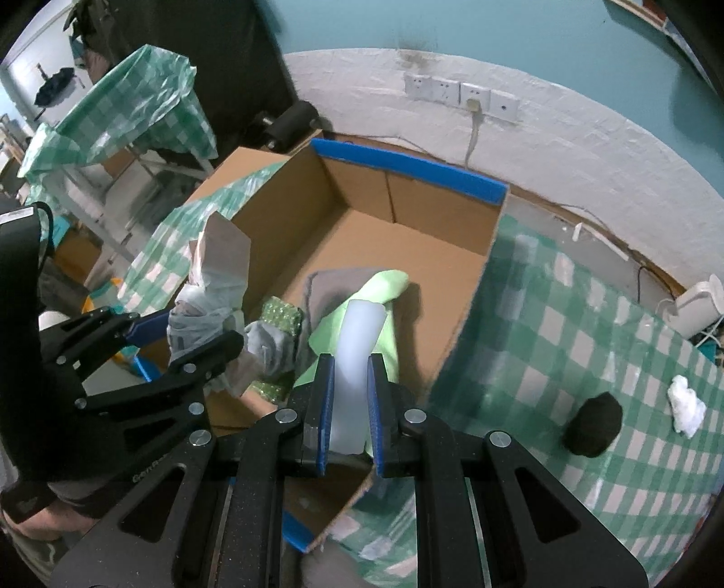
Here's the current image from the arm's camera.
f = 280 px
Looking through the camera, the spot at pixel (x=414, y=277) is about 12.0 in away.
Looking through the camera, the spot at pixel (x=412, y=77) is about 24.4 in away.
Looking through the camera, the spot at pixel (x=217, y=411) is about 9.5 in away.
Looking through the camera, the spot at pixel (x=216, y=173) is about 19.1 in away.
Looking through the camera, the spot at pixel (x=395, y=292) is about 9.6 in away.
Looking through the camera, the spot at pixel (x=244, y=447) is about 2.5 in away.
